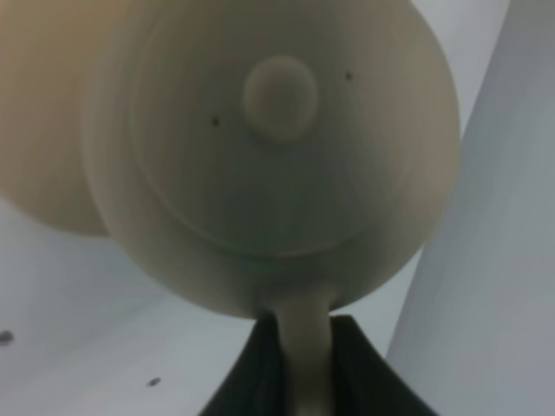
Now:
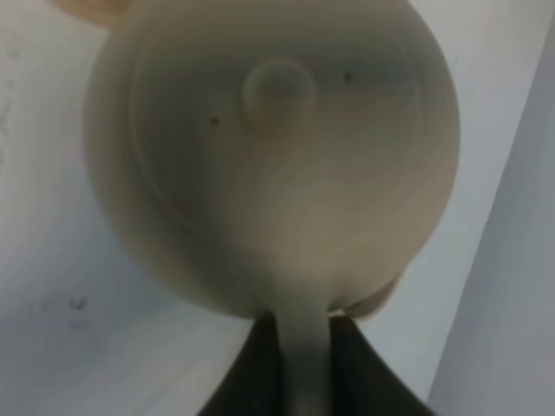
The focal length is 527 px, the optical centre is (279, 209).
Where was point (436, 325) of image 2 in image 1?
[454, 48]
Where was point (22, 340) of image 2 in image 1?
out of view
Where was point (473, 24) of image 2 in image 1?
out of view
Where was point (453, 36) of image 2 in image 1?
out of view
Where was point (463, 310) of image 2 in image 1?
[509, 36]
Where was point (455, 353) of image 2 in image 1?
[491, 103]
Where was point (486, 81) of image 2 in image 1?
out of view
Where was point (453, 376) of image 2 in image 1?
[486, 138]
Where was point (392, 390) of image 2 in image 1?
on the gripper
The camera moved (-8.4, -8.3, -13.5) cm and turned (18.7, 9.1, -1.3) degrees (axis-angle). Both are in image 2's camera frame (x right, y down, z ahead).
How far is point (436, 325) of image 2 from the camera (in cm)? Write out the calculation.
In image 1: (454, 48)
Lens distortion: small
With the camera's turn undone = (454, 48) rotated by (-18.7, -9.1, 1.3) degrees = (361, 230)
Disparity in y = 230 - 325 = -95 px
Pixels from centre = 230 - 209 = 21 px
Depth = (focal length × move down - pixels from centre × move ahead) / disparity = (527 × (-8.3) - 21 × (-13.5)) / (-95) = (-4374.1 - (-283.5)) / (-95) = -4090.6 / (-95) = 43.1 cm
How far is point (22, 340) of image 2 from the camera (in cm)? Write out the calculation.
In image 1: out of view, so can't triangulate
Estimated depth ≈ 19.4 cm
